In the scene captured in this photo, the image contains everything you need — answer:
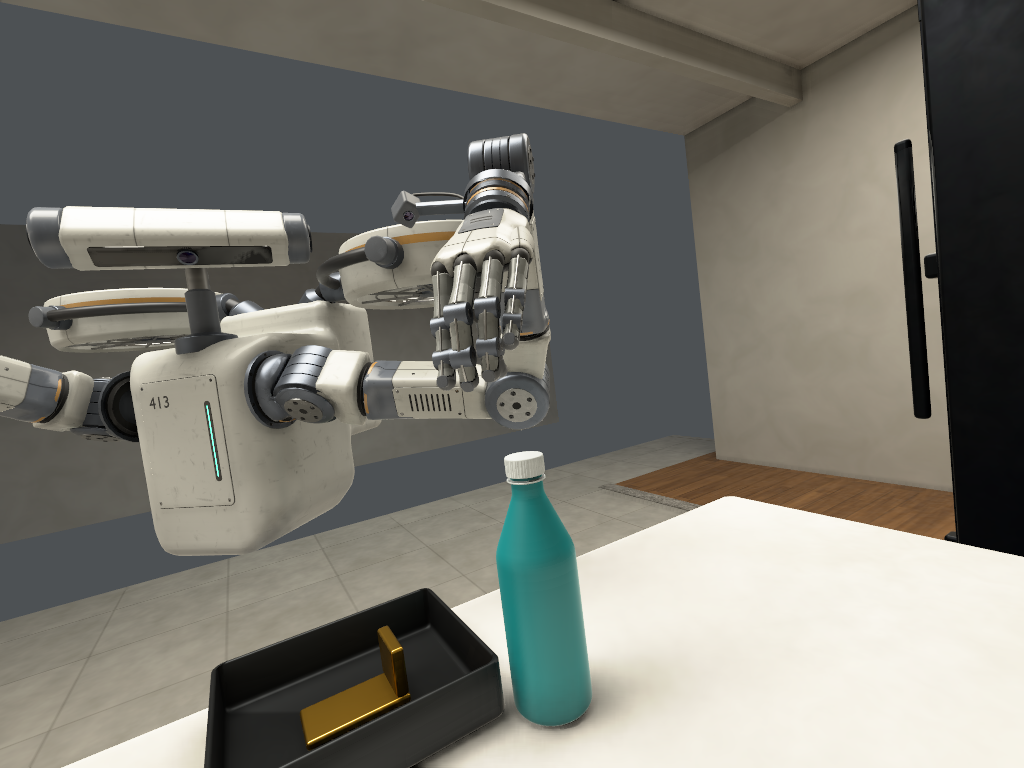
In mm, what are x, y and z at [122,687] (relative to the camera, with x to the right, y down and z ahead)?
(-1722, 1342, 2091)

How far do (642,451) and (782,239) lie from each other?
2.554m

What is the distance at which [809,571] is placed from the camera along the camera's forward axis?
583 mm

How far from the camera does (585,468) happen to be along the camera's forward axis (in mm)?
4885

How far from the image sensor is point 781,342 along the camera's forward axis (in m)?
3.896

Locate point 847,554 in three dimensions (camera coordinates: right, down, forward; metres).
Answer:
(0.435, 0.221, 0.613)

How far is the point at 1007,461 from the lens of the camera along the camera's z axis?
3.332 ft

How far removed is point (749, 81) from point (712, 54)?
1.271 feet

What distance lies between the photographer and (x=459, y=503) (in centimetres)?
421.1

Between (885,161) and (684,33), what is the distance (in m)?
1.604

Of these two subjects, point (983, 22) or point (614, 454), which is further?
point (614, 454)

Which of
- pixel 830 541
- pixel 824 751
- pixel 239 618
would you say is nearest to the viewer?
pixel 824 751

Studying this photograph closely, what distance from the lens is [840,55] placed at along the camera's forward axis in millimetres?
3281

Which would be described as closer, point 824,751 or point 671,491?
point 824,751

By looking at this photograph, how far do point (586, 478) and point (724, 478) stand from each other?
120.7 cm

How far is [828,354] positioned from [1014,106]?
9.960 ft

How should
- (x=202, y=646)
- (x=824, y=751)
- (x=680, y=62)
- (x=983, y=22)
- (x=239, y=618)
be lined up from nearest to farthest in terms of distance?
1. (x=824, y=751)
2. (x=983, y=22)
3. (x=202, y=646)
4. (x=239, y=618)
5. (x=680, y=62)

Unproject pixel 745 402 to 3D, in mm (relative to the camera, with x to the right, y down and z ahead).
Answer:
(2094, 166, 4243)

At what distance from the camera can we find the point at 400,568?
2984 millimetres

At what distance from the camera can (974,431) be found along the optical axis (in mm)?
1054

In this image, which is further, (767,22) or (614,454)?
(614,454)

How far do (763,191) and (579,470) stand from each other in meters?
2.971

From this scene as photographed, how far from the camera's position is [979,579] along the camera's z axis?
52.3cm
